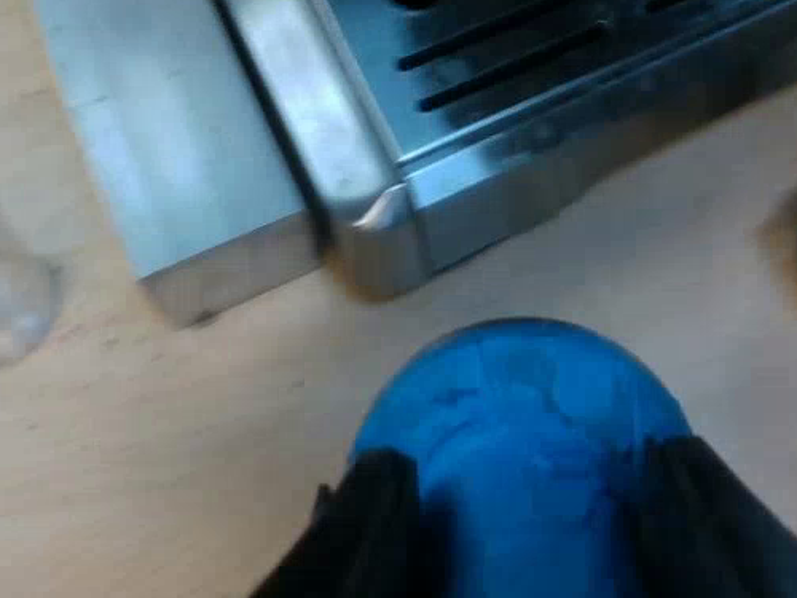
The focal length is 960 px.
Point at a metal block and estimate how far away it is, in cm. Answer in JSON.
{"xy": [166, 112], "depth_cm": 29.6}
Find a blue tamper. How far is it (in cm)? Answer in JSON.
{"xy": [523, 391], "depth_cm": 12.1}
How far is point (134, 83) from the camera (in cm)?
29.8
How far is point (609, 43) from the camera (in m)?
0.31
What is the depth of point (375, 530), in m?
0.10
